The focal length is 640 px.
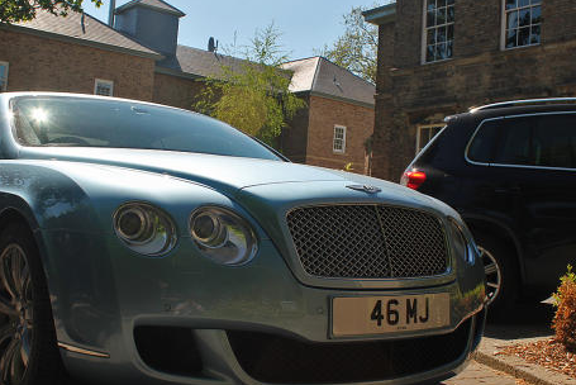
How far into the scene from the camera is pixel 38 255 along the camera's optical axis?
2491 millimetres

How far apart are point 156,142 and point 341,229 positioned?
1.54 meters

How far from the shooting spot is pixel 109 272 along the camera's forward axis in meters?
2.19

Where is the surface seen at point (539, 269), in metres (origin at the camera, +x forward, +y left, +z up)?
(5.12, -1.98, -0.60)

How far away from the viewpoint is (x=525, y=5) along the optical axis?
14923 millimetres

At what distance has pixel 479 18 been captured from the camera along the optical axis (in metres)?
15.5

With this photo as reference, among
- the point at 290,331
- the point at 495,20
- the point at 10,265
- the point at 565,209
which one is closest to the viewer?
the point at 290,331

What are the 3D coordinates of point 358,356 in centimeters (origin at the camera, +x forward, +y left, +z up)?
(245, -27, -62)

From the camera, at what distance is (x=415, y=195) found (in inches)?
119

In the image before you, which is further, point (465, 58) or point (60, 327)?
point (465, 58)

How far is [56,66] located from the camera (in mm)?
28004

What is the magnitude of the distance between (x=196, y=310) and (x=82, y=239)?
50 centimetres

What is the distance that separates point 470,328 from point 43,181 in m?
1.97

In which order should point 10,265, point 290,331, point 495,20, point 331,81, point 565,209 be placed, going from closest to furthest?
point 290,331, point 10,265, point 565,209, point 495,20, point 331,81

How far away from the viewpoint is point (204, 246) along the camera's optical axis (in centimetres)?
228

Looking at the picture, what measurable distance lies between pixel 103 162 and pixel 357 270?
3.94 ft

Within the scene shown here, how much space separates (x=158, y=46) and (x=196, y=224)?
35099 millimetres

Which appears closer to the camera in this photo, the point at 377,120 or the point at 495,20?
the point at 495,20

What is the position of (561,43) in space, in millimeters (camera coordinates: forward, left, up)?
(14055, -5900, 3215)

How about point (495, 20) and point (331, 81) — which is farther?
point (331, 81)

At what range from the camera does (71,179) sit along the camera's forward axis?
250cm

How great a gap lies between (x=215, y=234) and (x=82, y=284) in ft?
1.65

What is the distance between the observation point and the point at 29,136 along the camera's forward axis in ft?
10.8
